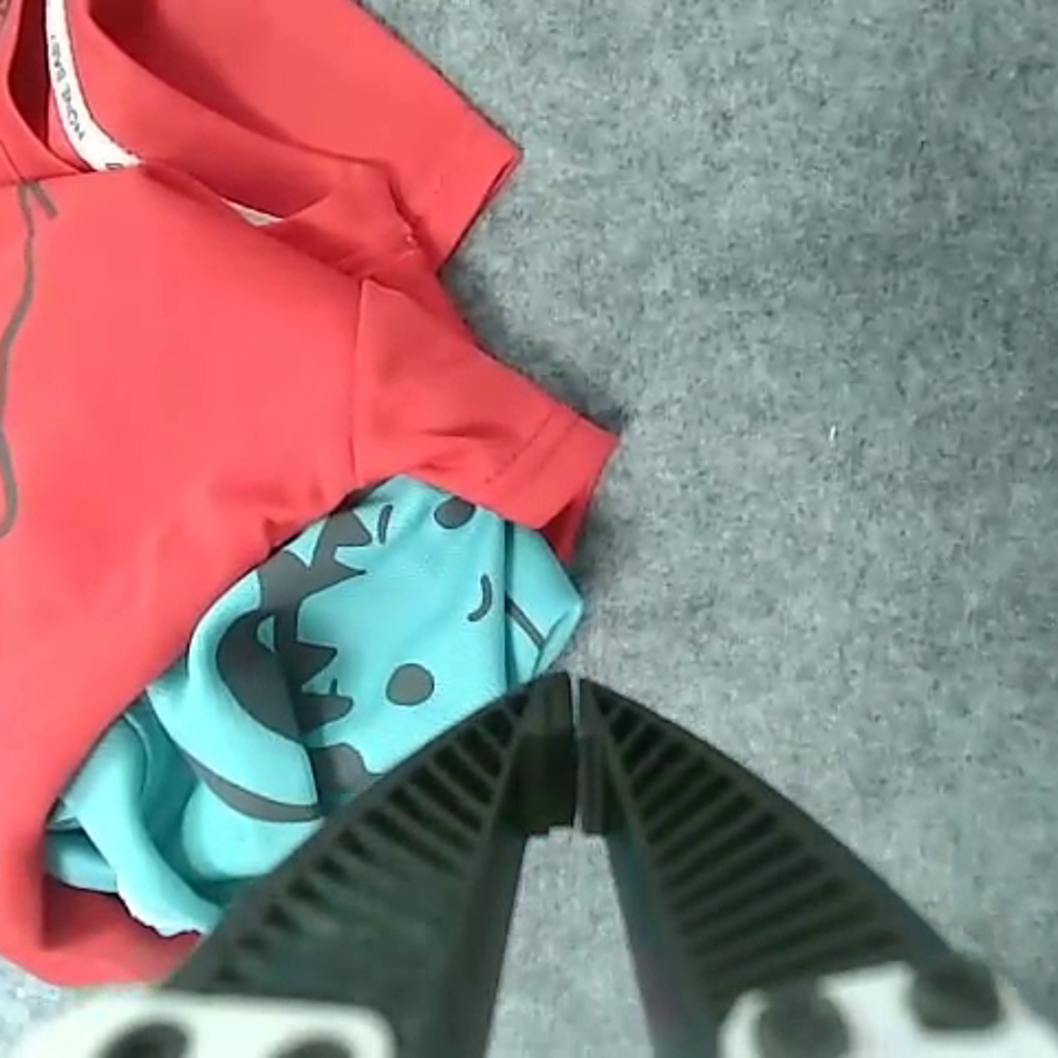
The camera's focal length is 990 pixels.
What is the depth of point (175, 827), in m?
0.204
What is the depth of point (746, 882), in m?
0.090
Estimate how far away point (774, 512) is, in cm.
25.0
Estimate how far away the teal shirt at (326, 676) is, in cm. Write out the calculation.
Actual size ≈ 12.4 cm
Endpoints: (63, 881), (519, 527)
Apparent size = √((519 - 63)² + (881 - 527)²) = 577 px
Depth = focal length · actual size / apparent size = 990 · 12.4 / 577 = 21.3 cm
